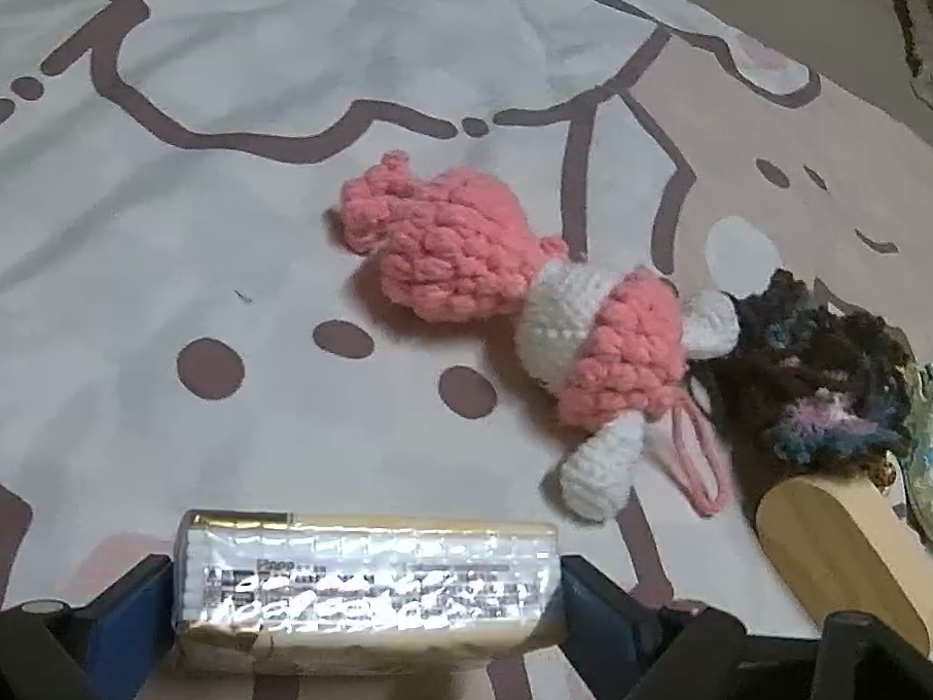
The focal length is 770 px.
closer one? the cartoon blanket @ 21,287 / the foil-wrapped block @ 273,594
foil-wrapped block

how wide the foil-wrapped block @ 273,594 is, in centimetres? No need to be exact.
3

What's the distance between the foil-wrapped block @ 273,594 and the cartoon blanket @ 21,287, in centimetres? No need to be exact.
14

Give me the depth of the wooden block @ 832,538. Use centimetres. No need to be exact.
22

